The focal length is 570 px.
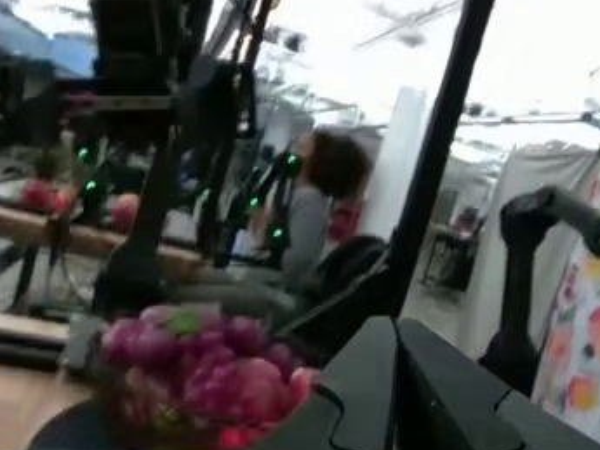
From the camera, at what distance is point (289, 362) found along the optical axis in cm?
71.7

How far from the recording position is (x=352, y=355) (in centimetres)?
8.5

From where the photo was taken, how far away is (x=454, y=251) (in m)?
4.95

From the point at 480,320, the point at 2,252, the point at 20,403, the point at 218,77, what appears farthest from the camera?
the point at 480,320

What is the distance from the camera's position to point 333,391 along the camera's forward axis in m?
0.07

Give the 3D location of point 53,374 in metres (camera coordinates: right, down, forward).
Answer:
(-0.315, 0.192, 0.742)

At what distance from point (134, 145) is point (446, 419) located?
16.35 inches

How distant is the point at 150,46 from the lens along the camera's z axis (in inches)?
17.01

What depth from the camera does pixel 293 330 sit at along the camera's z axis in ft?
2.64

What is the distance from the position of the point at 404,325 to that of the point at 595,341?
2.87 meters

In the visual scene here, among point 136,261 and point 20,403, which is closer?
point 20,403

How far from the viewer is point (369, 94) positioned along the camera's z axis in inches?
207.61

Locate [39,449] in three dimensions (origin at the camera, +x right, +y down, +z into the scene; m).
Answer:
(-0.255, 0.221, 0.566)

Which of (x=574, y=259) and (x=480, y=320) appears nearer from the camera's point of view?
(x=574, y=259)

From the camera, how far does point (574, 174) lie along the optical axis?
290.3 cm

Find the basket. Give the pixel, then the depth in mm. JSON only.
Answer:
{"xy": [200, 386], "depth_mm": 556}

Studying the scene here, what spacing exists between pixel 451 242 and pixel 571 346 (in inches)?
91.22

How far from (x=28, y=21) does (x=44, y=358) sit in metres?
5.28
